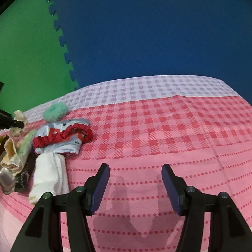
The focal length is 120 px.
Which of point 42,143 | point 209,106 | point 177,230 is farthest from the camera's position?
point 209,106

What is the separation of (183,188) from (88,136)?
164mm

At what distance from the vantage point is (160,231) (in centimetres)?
8.0

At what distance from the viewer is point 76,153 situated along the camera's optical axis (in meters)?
0.168

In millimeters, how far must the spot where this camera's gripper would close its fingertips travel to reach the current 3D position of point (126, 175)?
24

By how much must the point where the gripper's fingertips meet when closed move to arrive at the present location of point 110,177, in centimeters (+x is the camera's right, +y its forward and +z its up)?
(-3.1, 1.6, -2.0)

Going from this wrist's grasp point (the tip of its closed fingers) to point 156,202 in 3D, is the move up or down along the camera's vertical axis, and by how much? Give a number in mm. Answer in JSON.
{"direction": "down", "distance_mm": 38}

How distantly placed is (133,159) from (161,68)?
0.338 meters

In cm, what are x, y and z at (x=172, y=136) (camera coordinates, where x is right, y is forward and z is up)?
(7.0, 17.2, -1.6)

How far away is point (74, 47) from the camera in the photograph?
0.320 meters

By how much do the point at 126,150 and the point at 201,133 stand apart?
12.3 centimetres

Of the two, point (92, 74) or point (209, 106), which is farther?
point (92, 74)

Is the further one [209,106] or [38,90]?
[38,90]

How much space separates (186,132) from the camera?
171 mm

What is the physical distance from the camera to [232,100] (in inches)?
8.79

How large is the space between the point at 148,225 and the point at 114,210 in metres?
0.041

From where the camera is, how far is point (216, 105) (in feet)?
0.710

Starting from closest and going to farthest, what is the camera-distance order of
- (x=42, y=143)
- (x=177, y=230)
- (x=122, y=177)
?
1. (x=177, y=230)
2. (x=122, y=177)
3. (x=42, y=143)

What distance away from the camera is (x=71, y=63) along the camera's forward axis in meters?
0.362

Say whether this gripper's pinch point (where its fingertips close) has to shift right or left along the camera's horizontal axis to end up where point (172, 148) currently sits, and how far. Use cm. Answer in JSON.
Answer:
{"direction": "right", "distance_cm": 5.3}

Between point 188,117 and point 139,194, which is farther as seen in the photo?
point 188,117

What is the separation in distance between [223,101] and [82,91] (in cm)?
42.8

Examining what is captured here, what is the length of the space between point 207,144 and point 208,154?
1.8cm

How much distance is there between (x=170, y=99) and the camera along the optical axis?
0.258m

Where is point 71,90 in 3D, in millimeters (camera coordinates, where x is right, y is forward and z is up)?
(-218, 431, 143)

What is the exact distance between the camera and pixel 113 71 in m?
0.381

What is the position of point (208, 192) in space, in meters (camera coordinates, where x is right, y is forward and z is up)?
(0.094, 0.097, -0.075)
